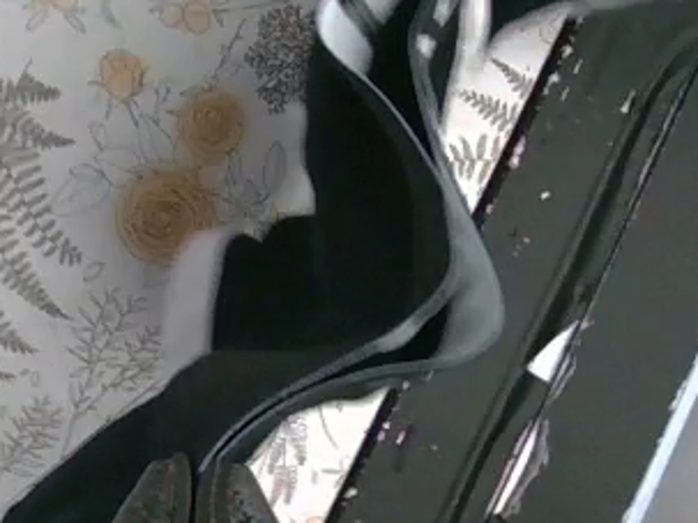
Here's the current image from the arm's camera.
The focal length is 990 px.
Taking 20 centimetres as the threshold, is the surface at (49, 445) beyond it from the camera? Yes or no?
yes

am i right that the surface at (72, 49) is further from camera than the surface at (570, 374)
Yes or no?
no

Please report the distance between the lens and the surface at (577, 229). (Unit: cm) No need to be exact. Don't use digits.
forty-five centimetres

Tell me the distance from the viewpoint to the surface at (210, 21). (Unit: cm) No need to be exact. Don't use digits.
forty centimetres

Estimate the camera's range to the surface at (349, 519). (Unit: cm) No need to be exact. Don't use digits.
forty centimetres

